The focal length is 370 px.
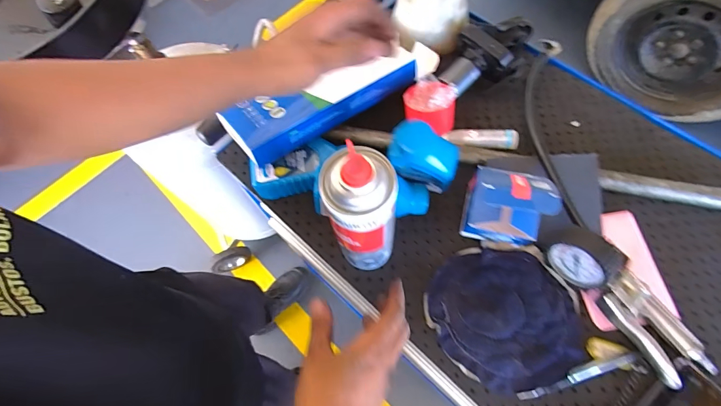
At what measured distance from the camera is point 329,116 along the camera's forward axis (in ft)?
1.580

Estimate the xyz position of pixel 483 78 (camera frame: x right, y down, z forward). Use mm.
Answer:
(181, -182, 546)

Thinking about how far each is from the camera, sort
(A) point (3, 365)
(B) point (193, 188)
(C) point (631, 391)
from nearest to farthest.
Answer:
(A) point (3, 365) < (C) point (631, 391) < (B) point (193, 188)

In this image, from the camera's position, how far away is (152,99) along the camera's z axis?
34.3 cm

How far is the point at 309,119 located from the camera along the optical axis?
465 mm

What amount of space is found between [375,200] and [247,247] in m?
1.168

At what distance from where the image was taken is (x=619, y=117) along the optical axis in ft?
1.718

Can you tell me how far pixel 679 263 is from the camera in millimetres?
448

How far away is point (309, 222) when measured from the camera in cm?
49.9

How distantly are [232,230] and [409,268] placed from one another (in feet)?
3.202

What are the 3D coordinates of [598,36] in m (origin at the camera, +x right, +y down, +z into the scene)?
(0.904, -0.630, 1.410)

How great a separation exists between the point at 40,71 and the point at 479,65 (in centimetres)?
50.0

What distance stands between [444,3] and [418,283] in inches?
14.75

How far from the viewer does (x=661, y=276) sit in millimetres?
435

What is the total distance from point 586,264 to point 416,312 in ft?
0.653

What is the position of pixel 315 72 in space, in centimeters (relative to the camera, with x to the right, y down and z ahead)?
(-4.2, -12.0, 34.2)

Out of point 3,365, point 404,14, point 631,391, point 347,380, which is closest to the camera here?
point 3,365

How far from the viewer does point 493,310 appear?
1.394 feet

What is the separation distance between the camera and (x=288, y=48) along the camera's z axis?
335mm

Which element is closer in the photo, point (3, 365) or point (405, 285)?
point (3, 365)

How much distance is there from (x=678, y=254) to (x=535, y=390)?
24.7 centimetres

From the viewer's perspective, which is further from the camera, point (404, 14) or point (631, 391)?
point (404, 14)
